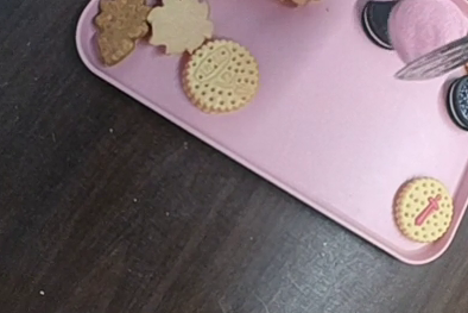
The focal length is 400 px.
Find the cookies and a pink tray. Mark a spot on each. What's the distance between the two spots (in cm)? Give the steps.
Cookies: pixel (221, 75), depth ≈ 24.9 cm
Pink tray: pixel (330, 138), depth ≈ 27.2 cm
Gap across the image ≈ 8.2 cm
Depth gap = 27.2 - 24.9 = 2.3 cm
Distance = √(gap across the image² + depth gap²) = √(8.2² + 2.3²) = 8.5 cm
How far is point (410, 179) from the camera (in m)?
0.284
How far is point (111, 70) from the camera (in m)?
0.240
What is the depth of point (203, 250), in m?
0.252
